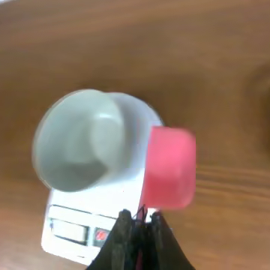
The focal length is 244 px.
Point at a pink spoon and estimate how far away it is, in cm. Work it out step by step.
Pixel: (165, 169)
Edges: (165, 209), (176, 128)
Apparent span = sqrt((176 - 165)**2 + (209 - 128)**2) = 82 px
True span ~ 3.9 cm
Distance from the camera = focal length * true span / apparent span = 244 * 3.9 / 82 = 11.6 cm
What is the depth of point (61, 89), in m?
0.43
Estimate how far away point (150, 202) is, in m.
0.11
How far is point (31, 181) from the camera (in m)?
0.39
